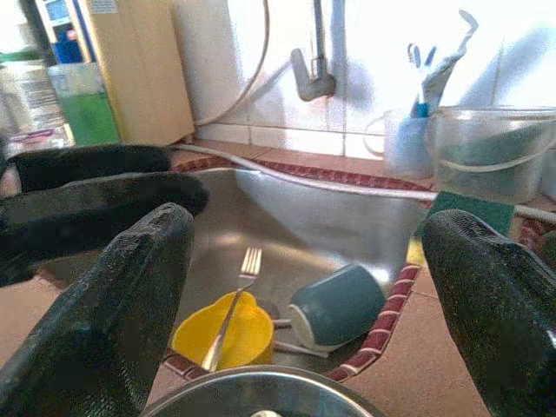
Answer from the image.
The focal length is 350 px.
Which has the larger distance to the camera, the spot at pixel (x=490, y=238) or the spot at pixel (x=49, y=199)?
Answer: the spot at pixel (x=49, y=199)
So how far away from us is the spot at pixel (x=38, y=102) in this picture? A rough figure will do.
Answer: 0.70 metres
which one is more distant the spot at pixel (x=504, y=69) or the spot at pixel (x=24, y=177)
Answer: the spot at pixel (x=504, y=69)
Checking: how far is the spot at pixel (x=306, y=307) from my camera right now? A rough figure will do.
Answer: 0.39 metres
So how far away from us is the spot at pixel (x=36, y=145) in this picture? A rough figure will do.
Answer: 0.65 metres
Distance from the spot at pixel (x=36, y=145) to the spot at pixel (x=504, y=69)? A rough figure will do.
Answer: 0.76 metres
